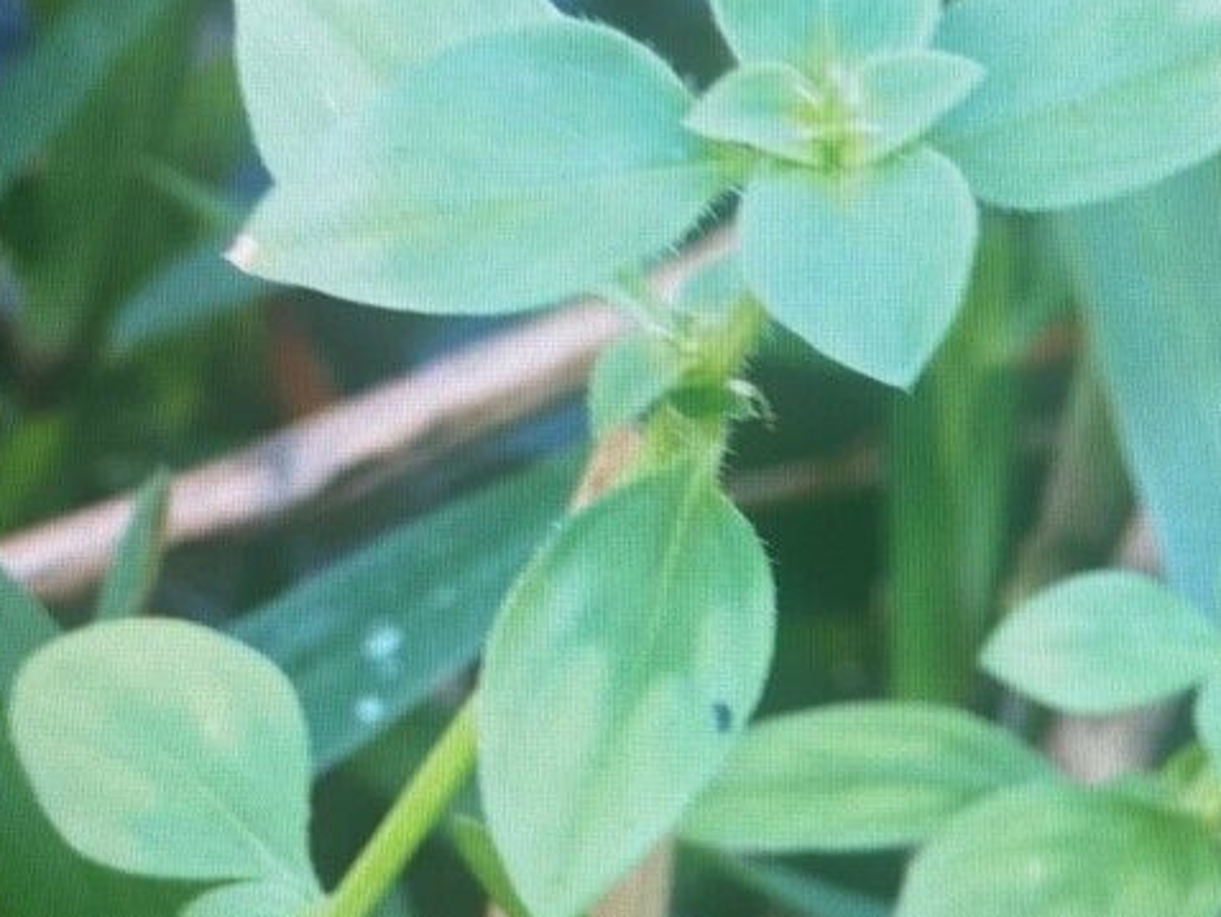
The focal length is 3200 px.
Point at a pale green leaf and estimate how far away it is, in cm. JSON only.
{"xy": [494, 180], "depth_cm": 16.4}
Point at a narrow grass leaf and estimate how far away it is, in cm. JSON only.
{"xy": [136, 553], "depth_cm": 25.0}
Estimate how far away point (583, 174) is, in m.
0.17
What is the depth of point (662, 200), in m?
0.17
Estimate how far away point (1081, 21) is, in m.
0.17
